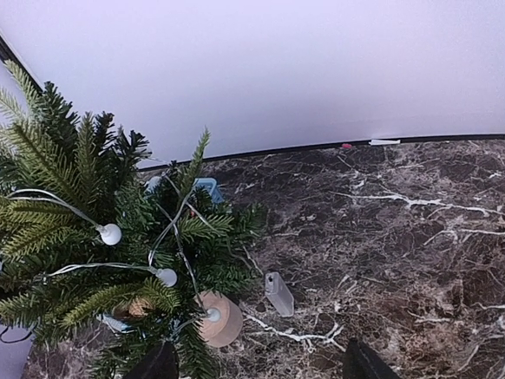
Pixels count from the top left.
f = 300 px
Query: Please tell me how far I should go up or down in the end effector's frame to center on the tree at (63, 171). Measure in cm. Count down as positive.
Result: -3.6
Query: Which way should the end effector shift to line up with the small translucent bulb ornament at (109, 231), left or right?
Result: left
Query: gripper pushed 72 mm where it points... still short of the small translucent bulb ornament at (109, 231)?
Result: Yes.
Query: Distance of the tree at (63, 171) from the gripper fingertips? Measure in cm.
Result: 17.4
